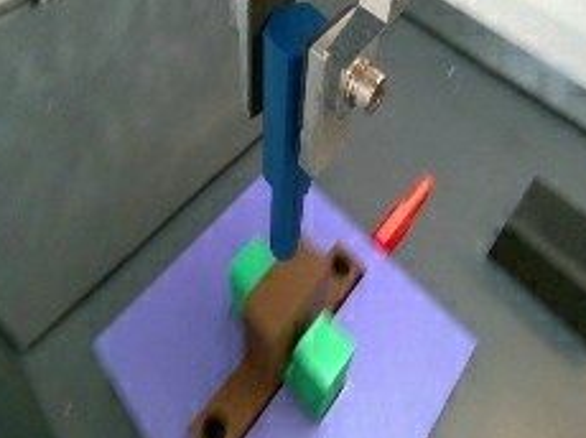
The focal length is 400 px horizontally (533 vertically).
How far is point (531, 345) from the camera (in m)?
0.391
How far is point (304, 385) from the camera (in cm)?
29.3
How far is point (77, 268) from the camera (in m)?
0.406
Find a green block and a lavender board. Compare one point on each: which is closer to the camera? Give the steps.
Green block: pixel (317, 373), depth: about 27.0 cm
Lavender board: pixel (179, 342), depth: about 33.6 cm
Compare the depths: 27.0 < 33.6
Answer: green block
